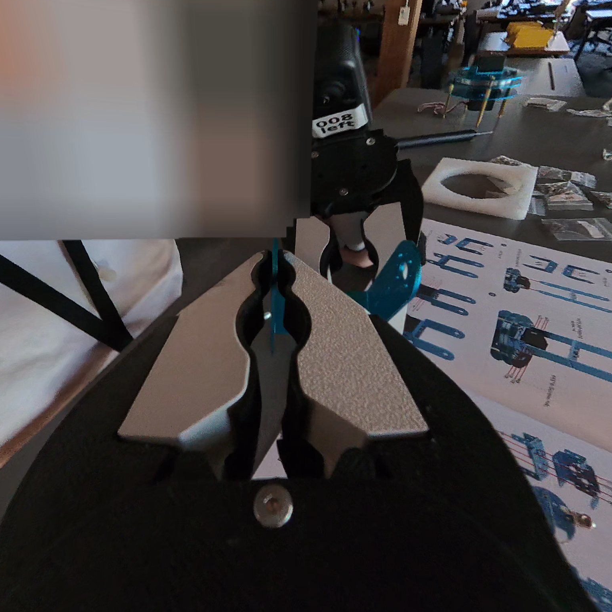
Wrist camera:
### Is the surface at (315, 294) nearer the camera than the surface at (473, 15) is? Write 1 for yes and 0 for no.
1

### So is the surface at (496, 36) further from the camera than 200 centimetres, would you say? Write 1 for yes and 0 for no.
1

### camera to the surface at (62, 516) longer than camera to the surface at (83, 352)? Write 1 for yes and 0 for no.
0

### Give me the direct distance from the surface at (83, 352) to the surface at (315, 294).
22.6 centimetres

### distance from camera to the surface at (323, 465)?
20.4 centimetres

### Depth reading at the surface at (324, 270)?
22.1 centimetres

